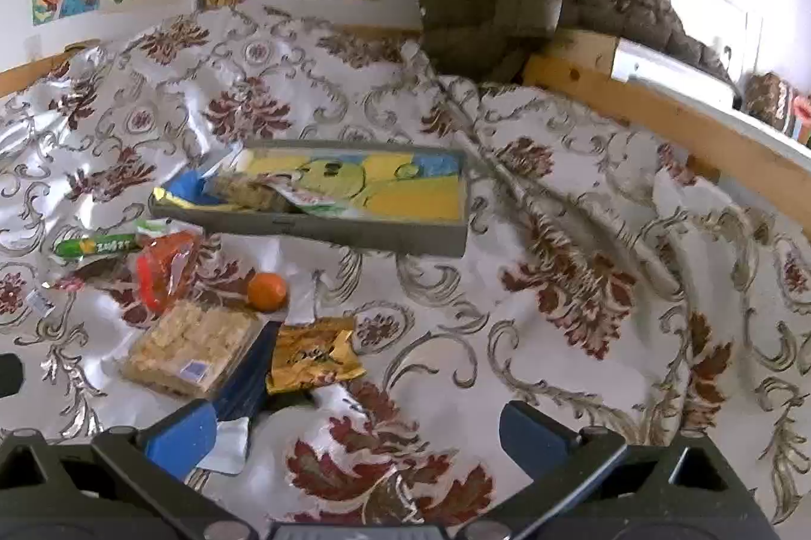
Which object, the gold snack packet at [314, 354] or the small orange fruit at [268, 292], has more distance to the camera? small orange fruit
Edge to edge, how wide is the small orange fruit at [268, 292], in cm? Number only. 3.5
